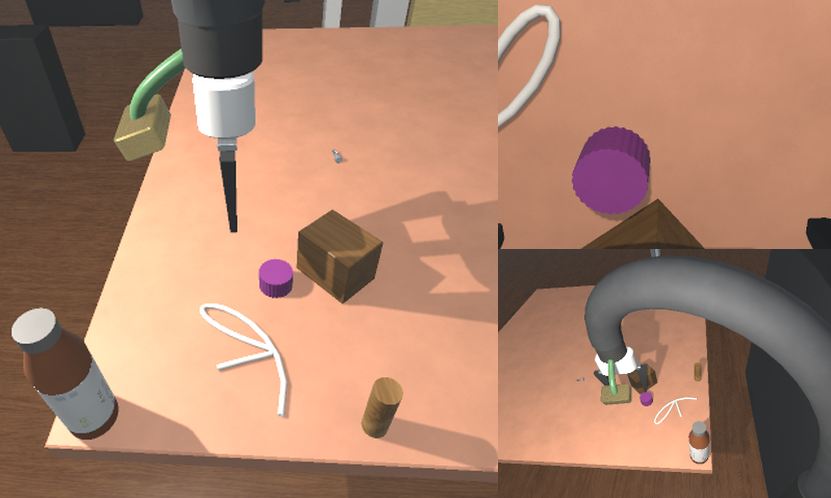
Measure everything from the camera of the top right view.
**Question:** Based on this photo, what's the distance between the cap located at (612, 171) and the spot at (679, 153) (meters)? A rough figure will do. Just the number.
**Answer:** 0.04

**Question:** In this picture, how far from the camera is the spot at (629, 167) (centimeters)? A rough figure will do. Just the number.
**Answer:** 19

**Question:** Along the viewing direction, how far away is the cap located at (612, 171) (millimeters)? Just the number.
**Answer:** 189

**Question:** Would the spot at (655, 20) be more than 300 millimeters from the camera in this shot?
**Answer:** no

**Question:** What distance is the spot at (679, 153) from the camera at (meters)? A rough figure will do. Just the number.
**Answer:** 0.21

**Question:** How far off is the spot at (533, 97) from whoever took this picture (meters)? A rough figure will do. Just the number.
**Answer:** 0.20

